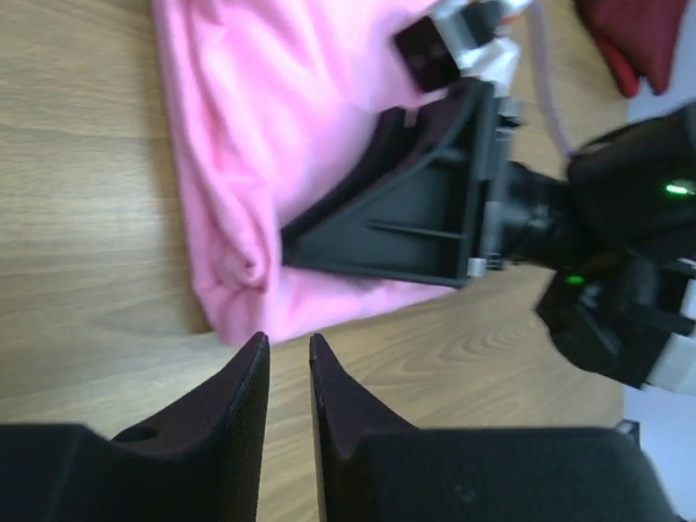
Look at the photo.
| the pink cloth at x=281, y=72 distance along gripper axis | 15.5cm. |
